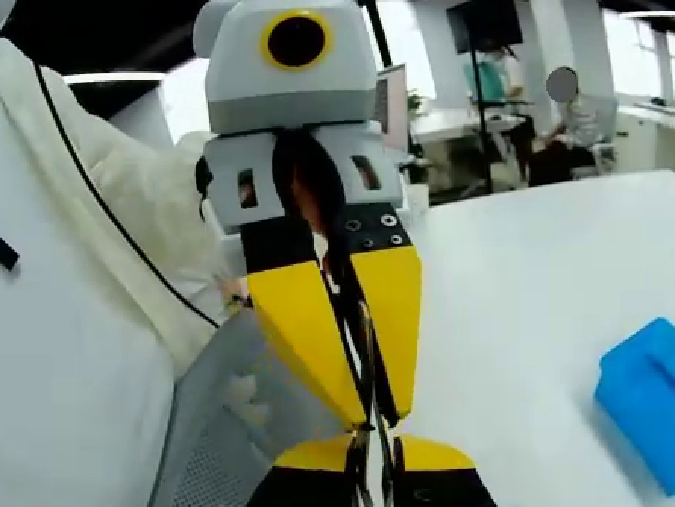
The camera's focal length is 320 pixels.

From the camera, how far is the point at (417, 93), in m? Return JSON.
{"estimate_m": 2.843}
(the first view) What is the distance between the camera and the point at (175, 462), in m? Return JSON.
{"estimate_m": 0.179}
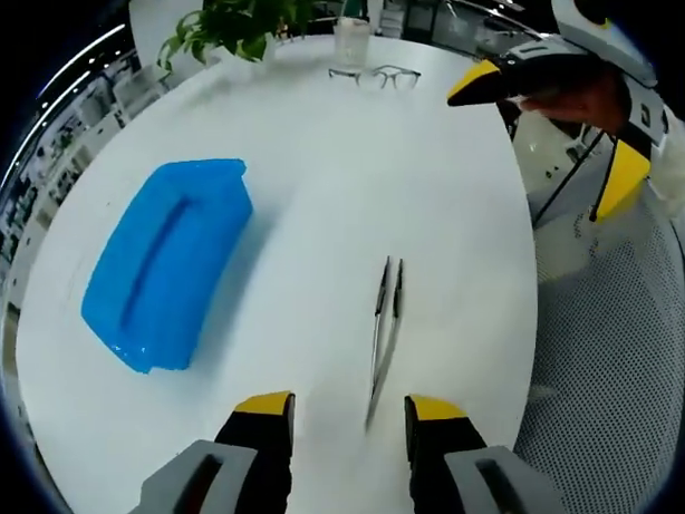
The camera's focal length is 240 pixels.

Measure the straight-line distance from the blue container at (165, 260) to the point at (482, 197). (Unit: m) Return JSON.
{"estimate_m": 0.326}
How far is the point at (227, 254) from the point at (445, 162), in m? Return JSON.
{"estimate_m": 0.249}
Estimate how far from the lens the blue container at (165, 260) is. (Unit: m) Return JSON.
{"estimate_m": 0.177}
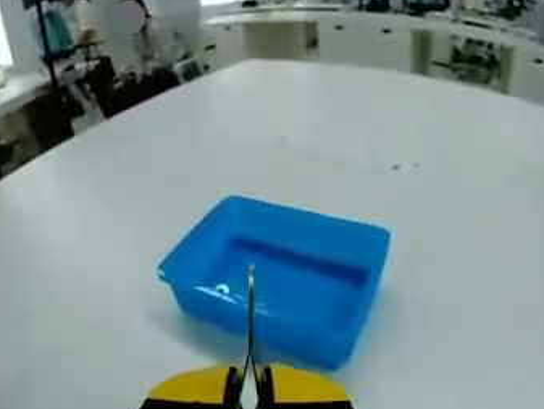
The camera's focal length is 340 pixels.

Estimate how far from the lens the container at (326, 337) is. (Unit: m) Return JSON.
{"estimate_m": 0.212}
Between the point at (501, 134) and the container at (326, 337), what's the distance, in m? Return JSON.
{"estimate_m": 0.569}
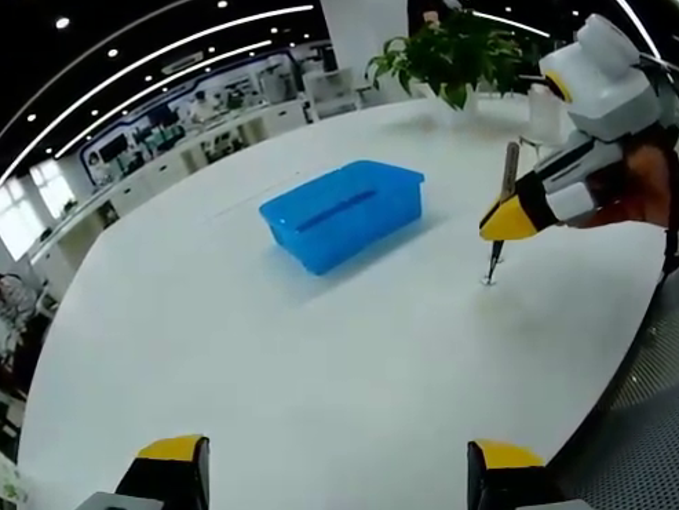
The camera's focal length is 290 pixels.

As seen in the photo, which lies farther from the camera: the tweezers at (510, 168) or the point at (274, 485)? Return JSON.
{"estimate": "tweezers at (510, 168)"}
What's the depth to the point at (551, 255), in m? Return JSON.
{"estimate_m": 0.244}
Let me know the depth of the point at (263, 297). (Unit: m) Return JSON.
{"estimate_m": 0.290}
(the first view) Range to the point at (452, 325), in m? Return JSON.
{"estimate_m": 0.388}
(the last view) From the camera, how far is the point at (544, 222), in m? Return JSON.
{"estimate_m": 0.164}
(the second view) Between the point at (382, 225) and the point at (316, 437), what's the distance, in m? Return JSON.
{"estimate_m": 0.167}
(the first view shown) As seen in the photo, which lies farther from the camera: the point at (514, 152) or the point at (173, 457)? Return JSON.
{"estimate": "point at (514, 152)"}
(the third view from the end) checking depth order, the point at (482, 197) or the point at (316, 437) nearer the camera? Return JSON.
{"estimate": "point at (316, 437)"}
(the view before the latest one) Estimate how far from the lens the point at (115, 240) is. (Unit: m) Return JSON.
{"estimate_m": 0.379}
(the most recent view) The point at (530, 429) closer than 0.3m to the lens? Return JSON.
{"estimate": true}
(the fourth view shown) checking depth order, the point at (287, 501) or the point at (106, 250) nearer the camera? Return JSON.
{"estimate": "point at (287, 501)"}
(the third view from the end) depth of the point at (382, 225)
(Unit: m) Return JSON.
{"estimate_m": 0.193}
